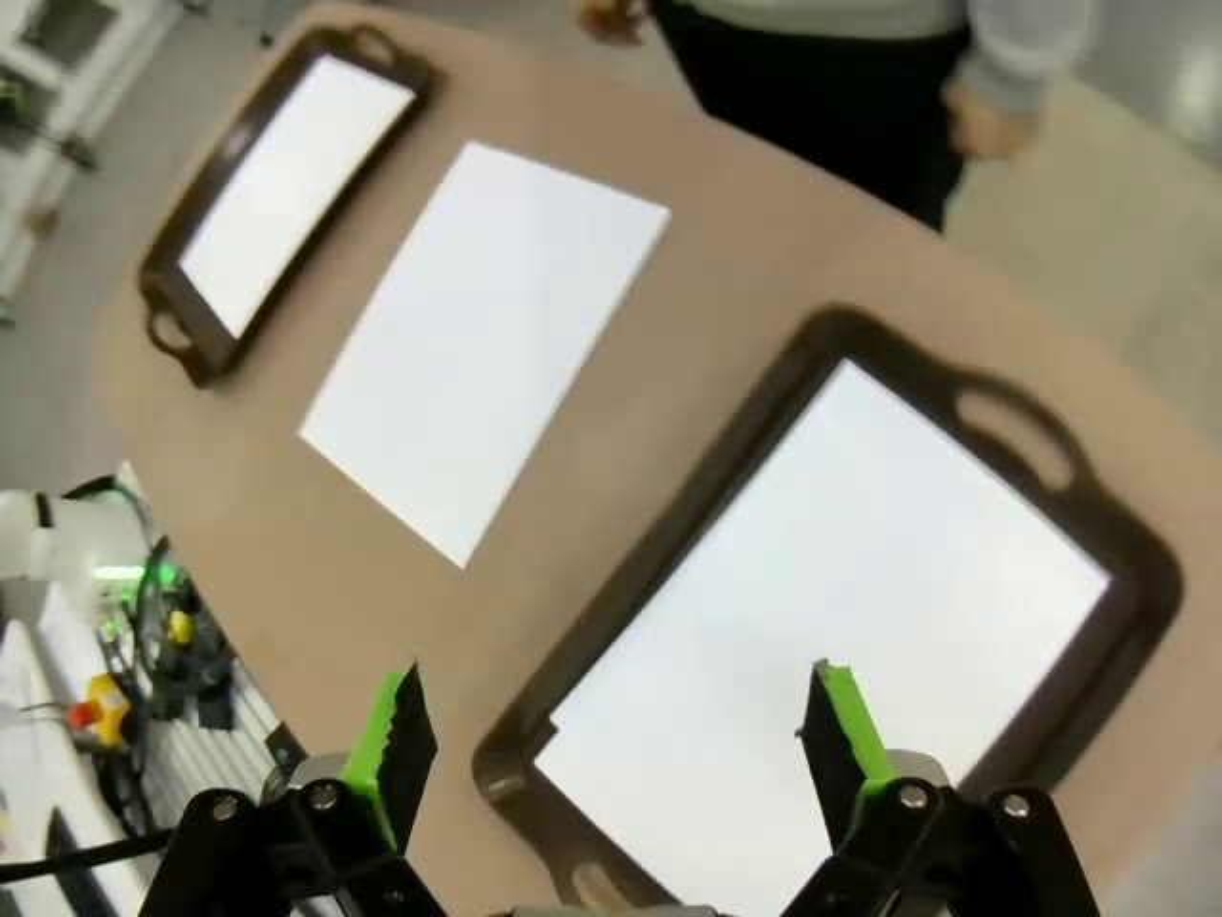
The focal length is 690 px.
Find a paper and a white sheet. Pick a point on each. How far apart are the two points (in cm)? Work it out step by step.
Paper: pixel (503, 287), depth ~ 50.5 cm
White sheet: pixel (340, 106), depth ~ 60.9 cm
Gap in the image plane ~ 31.9 cm
Depth gap = 60.9 - 50.5 = 10.4 cm
Straight-line distance = sqrt(gap in the image plane**2 + depth gap**2) = sqrt(31.9**2 + 10.4**2) = 33.6 cm
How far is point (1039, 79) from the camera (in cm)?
38.1
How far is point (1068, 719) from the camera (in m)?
0.325
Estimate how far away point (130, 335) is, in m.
0.694
